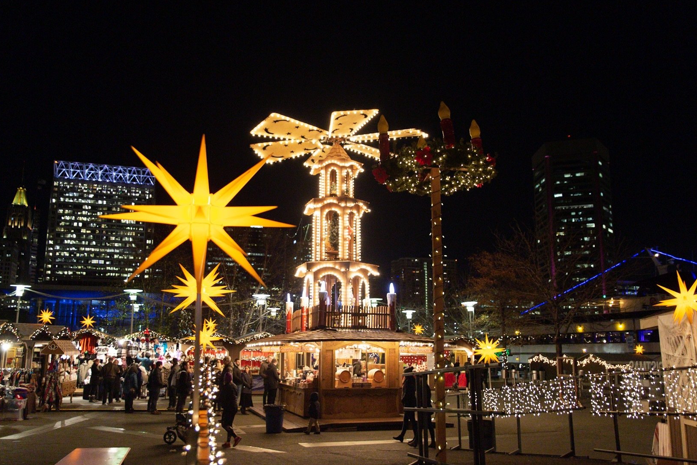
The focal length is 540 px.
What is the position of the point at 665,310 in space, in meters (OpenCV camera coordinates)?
(6.46, 1.58, 11.03)

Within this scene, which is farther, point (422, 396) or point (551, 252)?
point (551, 252)

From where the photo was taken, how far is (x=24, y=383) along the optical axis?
21.1 meters

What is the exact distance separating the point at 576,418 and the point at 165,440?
14.9 meters

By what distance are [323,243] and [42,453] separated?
1267 cm

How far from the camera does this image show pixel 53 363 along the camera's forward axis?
23555 mm

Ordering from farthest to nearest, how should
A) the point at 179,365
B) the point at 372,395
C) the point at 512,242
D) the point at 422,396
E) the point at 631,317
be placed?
the point at 631,317 > the point at 512,242 > the point at 179,365 > the point at 372,395 > the point at 422,396

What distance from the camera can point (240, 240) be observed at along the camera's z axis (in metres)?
40.2

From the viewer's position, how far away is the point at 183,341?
1114 inches

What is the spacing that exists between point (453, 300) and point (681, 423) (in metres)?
51.3

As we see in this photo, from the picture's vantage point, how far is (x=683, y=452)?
9.13 meters

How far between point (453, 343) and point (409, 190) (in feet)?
61.4

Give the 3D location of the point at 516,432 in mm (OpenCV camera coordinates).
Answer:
(4842, 5750, 15398)

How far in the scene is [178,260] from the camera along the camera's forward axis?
36981 millimetres

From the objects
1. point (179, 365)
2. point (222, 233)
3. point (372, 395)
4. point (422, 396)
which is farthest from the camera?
point (179, 365)

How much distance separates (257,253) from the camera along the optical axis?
44.6 m

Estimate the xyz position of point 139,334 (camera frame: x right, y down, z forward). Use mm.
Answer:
(-10805, 5283, 27397)

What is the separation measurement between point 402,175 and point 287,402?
13589 mm

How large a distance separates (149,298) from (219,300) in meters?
9.95

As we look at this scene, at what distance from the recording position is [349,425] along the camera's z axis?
15.6 m

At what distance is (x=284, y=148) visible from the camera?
22.7 m

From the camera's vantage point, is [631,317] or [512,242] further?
[631,317]

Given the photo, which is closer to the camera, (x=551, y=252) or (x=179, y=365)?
(x=179, y=365)
